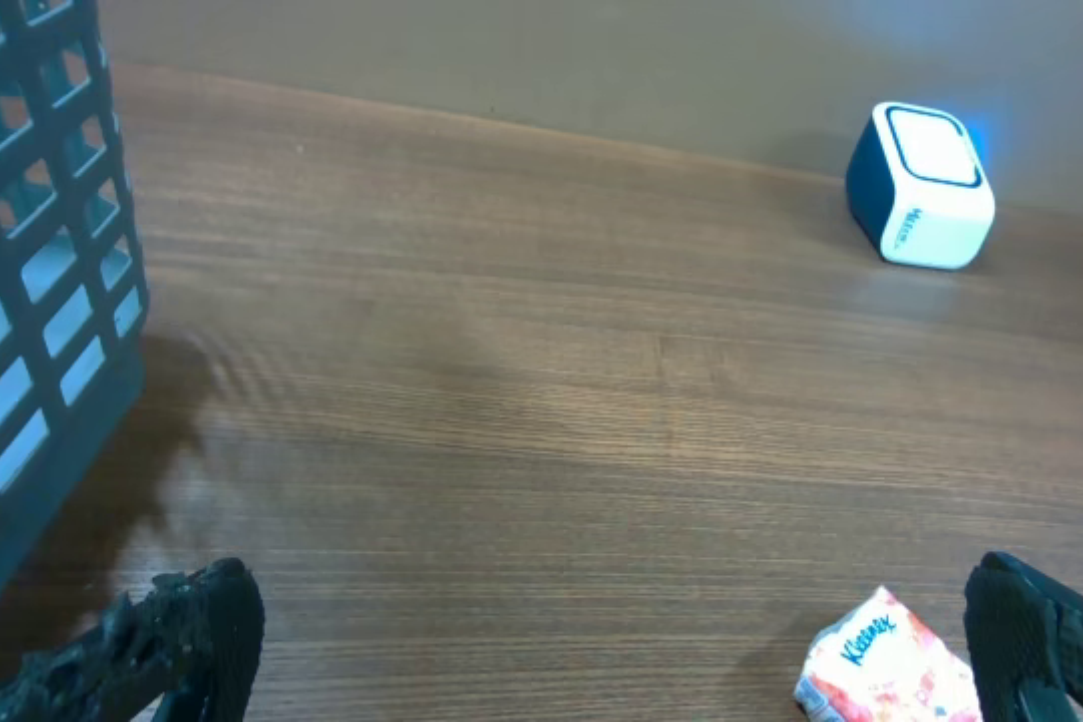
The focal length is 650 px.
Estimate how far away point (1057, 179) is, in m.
0.654
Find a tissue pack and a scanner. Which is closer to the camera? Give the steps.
Tissue pack: at (893, 658), depth ≈ 23.0 cm
Scanner: at (923, 185), depth ≈ 49.2 cm
Depths: 23.0 < 49.2
Answer: tissue pack
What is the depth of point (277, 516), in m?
0.257
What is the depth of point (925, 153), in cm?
51.3
